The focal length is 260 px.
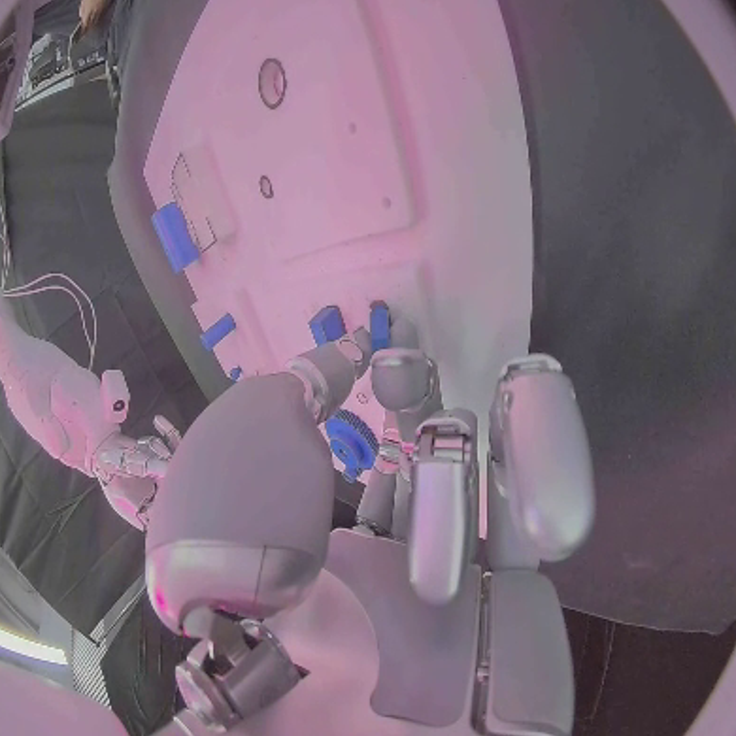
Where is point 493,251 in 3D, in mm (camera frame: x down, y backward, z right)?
(-40, -101, 54)

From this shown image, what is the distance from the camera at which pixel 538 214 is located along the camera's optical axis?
85 millimetres

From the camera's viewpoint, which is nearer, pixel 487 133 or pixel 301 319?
pixel 487 133

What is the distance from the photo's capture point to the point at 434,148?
90 mm

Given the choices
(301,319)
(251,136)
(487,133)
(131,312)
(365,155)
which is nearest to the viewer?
(487,133)

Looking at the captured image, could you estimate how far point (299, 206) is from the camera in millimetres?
135

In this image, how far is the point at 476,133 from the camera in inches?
3.12

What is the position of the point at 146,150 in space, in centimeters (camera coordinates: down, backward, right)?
(-22.8, -20.6, -27.1)

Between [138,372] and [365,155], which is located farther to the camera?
[138,372]

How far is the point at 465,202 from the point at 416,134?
0.099ft

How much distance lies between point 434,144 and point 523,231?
0.147 feet

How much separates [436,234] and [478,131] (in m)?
0.041

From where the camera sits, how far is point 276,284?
193 mm

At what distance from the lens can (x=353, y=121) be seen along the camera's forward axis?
9.5cm

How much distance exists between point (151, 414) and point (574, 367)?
1342 millimetres

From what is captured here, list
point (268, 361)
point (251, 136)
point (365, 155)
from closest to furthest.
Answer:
point (365, 155), point (251, 136), point (268, 361)

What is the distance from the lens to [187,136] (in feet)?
0.512

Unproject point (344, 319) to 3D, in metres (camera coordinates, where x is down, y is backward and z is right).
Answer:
(-0.025, -0.165, -0.015)

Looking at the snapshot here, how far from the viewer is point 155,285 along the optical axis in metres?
0.444

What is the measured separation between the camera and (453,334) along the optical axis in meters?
0.133

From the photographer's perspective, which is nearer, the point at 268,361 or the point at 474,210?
the point at 474,210

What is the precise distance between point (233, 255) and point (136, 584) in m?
1.458

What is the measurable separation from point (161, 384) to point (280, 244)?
118.1 centimetres
